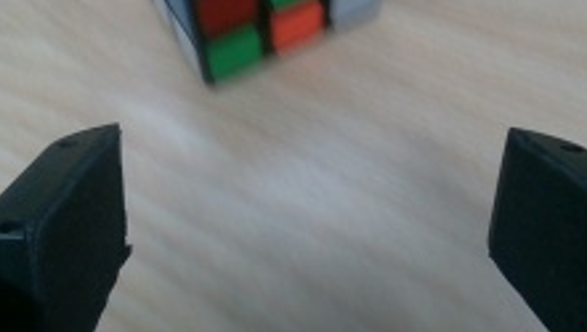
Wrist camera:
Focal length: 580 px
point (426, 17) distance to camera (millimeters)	167
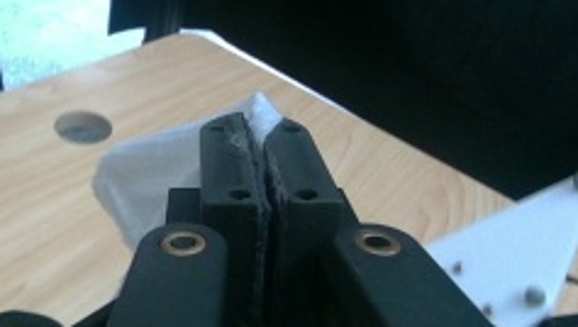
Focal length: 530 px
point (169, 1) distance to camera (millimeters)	1466
